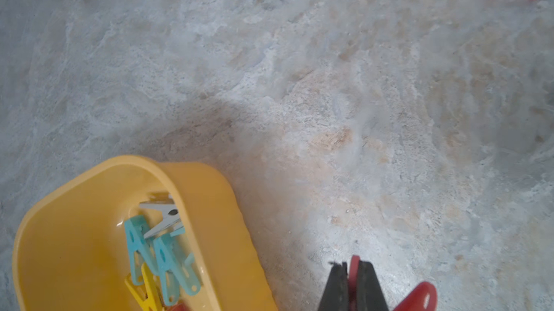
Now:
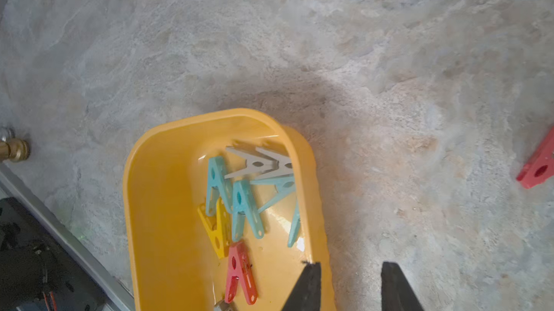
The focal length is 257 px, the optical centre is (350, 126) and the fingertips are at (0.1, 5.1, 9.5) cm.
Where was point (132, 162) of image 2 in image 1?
[21, 251]
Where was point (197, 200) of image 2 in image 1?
[123, 271]
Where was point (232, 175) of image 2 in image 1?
[152, 233]
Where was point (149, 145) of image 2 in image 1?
[37, 227]
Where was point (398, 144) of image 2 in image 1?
[313, 146]
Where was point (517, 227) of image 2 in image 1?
[456, 199]
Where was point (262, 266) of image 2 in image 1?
out of view
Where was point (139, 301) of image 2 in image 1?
out of view
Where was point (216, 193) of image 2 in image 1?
[140, 257]
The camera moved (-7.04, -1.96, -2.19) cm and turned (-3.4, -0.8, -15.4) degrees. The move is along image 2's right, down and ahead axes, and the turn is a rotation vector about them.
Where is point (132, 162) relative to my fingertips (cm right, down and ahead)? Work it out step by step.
In image 1: (21, 251)
Lens distortion: small
Without the rotation = (21, 251) rotated by (3.4, 0.8, 15.4) degrees = (17, 144)
Disparity in x = 17 - 132 = -115 px
Pixels from centre = 17 - 350 = -333 px
Depth = (focal length * move right - pixels from centre * move ahead) / disparity = (257 * (-7.04) - (-333) * (-2.19)) / (-115) = (-1809.28 - 729.27) / (-115) = -2538.55 / (-115) = 22.1 cm
Right of the camera: about -18.8 cm
Down from the camera: about 2.8 cm
Offset = (right, down, depth) - fingertips = (-18.8, 2.8, 22.1) - (0.1, 5.1, 9.5) = (-18.9, -2.3, 12.6) cm
Between the fingers? no
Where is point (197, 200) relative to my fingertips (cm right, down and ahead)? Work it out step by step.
In image 1: (123, 271)
Lens distortion: small
Without the rotation = (123, 271) rotated by (3.4, 0.8, 15.4) degrees = (107, 188)
Disparity in x = 107 - 197 = -90 px
Pixels from centre = 107 - 350 = -243 px
Depth = (focal length * move right - pixels from centre * move ahead) / disparity = (257 * (-7.04) - (-243) * (-2.19)) / (-90) = (-1809.28 - 532.17) / (-90) = -2341.45 / (-90) = 26.0 cm
Right of the camera: about -15.5 cm
Down from the camera: about 7.0 cm
Offset = (right, down, depth) - fingertips = (-15.5, 7.0, 26.0) - (0.1, 5.1, 9.5) = (-15.6, 1.9, 16.5) cm
Between the fingers? no
